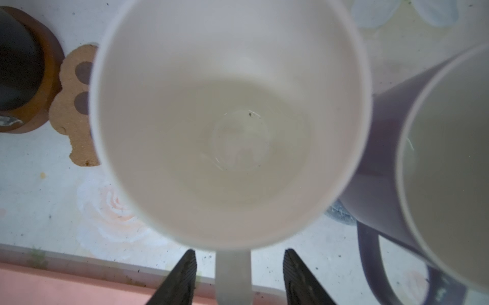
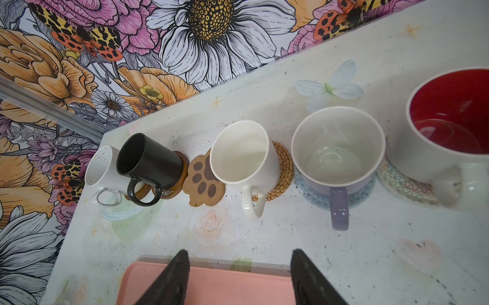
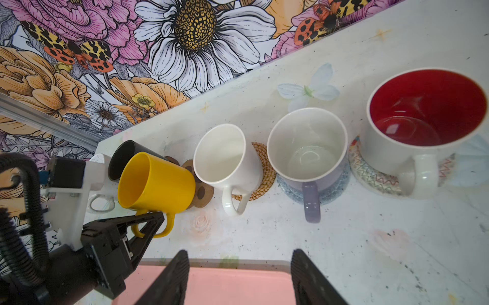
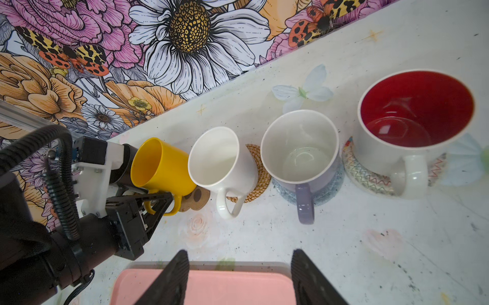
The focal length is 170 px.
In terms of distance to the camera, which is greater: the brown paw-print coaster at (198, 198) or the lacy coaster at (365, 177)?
Comparing how far the brown paw-print coaster at (198, 198) and the lacy coaster at (365, 177) are from the camera, the farther is the brown paw-print coaster.
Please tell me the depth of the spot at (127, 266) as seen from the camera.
The spot at (127, 266) lies at roughly 37.3cm from the camera.
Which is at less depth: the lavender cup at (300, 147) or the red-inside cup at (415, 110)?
Between the lavender cup at (300, 147) and the red-inside cup at (415, 110), the lens is nearest to the red-inside cup.
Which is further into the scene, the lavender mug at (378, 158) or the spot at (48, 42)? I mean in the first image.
As for the lavender mug at (378, 158) and the spot at (48, 42), the farther away is the spot at (48, 42).
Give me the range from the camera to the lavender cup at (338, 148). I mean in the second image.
Along the camera's viewing axis, the lavender cup at (338, 148) is 25.2cm out.
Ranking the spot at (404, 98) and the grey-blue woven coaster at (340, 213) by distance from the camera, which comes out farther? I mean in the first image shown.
Of the spot at (404, 98) and the grey-blue woven coaster at (340, 213), the more remote from the camera is the grey-blue woven coaster at (340, 213).
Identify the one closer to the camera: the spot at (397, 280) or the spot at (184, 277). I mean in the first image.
Between the spot at (397, 280) and the spot at (184, 277), the lens is nearest to the spot at (184, 277).
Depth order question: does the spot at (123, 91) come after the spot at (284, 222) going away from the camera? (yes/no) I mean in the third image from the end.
Yes.
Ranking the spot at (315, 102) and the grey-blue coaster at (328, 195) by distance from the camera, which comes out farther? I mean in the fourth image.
Of the spot at (315, 102) and the grey-blue coaster at (328, 195), the one sitting further away is the spot at (315, 102).
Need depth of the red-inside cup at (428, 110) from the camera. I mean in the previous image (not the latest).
The red-inside cup at (428, 110) lies at roughly 19.0cm from the camera.
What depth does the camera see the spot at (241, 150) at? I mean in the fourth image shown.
From where the picture was taken, the spot at (241, 150) is about 21.9cm away.
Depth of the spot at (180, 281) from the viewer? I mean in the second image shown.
From the lens, the spot at (180, 281) is about 7.9cm away.
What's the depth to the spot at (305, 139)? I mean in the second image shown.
The z-distance from the camera to the spot at (305, 139) is 22.1cm.
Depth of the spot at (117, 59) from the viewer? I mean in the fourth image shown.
From where the picture was taken, the spot at (117, 59) is about 41.1cm away.
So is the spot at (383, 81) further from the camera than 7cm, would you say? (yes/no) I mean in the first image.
Yes.
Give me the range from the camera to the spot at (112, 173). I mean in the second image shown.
The spot at (112, 173) sits 35.3cm from the camera.
